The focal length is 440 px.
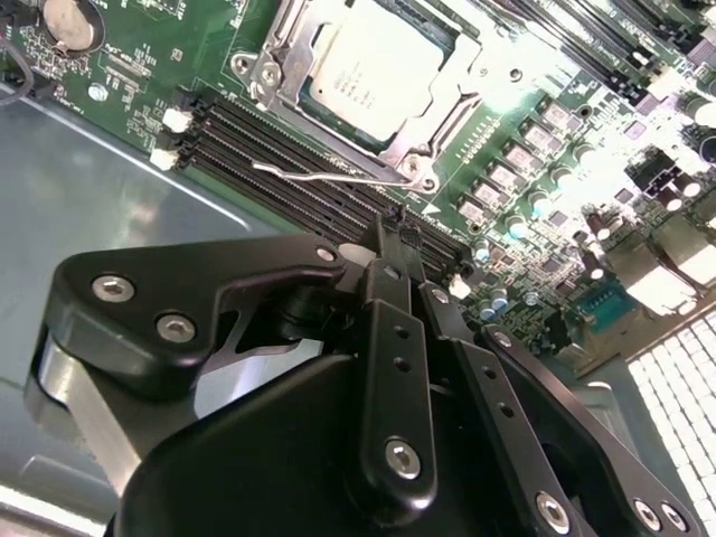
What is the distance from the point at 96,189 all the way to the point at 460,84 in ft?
0.507

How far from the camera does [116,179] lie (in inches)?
7.61

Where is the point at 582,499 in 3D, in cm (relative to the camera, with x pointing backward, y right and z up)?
(-8.5, 4.4, -4.5)

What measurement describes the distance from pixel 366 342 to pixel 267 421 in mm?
26

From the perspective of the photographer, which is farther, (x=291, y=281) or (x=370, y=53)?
(x=370, y=53)

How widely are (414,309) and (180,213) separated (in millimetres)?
129

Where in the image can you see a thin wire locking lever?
[326,175]

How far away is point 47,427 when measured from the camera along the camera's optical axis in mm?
79

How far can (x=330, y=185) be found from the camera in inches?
8.09

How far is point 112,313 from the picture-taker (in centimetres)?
6.7

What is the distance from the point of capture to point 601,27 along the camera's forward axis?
156 mm

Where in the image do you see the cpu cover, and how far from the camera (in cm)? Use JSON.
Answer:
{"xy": [274, 69], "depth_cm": 17.4}

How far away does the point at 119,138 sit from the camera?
209 millimetres

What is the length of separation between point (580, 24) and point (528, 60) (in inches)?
0.78

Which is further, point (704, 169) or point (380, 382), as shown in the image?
point (704, 169)

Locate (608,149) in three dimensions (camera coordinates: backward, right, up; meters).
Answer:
(-0.182, 0.104, 0.048)

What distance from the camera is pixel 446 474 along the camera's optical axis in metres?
0.072

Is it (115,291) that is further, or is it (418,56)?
(418,56)

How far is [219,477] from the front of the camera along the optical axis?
0.188 feet
